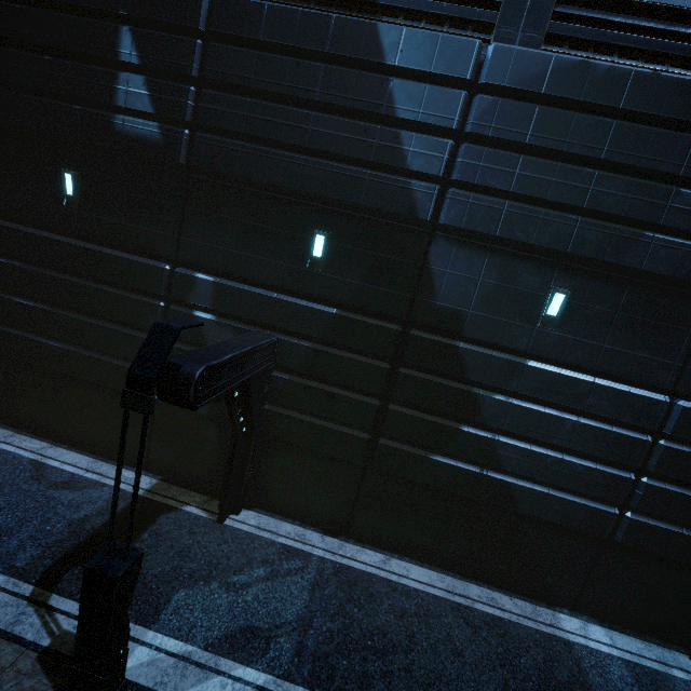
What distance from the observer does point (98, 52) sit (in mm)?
8016

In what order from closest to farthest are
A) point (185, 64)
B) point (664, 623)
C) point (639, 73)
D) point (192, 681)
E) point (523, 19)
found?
point (192, 681) < point (639, 73) < point (523, 19) < point (185, 64) < point (664, 623)

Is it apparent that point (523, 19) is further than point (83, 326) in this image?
No

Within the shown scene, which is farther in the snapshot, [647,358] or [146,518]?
[146,518]

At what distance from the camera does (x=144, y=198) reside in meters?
8.64

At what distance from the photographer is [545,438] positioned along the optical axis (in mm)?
7973

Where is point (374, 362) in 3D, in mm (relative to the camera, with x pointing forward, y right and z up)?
(8297, 687, -402)

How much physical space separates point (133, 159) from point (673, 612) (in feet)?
56.6

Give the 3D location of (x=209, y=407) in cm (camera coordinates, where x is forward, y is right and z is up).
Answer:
(908, -356, -163)

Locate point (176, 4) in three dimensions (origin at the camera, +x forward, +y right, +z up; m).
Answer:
(7.61, -3.72, 7.50)

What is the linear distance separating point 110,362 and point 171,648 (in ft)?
22.0

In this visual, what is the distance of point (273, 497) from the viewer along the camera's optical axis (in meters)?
9.48

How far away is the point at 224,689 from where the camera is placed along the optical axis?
552 cm

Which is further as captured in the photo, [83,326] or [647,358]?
[83,326]

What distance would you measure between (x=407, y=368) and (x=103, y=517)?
7955mm

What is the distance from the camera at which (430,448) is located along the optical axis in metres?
8.44

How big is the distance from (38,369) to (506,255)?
12866mm

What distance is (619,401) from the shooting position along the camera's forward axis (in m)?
7.62

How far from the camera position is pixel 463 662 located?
688 centimetres

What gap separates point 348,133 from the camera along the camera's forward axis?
7531 millimetres

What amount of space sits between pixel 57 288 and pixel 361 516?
1007 cm

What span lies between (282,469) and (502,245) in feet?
25.4

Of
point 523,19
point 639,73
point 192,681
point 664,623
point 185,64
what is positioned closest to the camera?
point 192,681
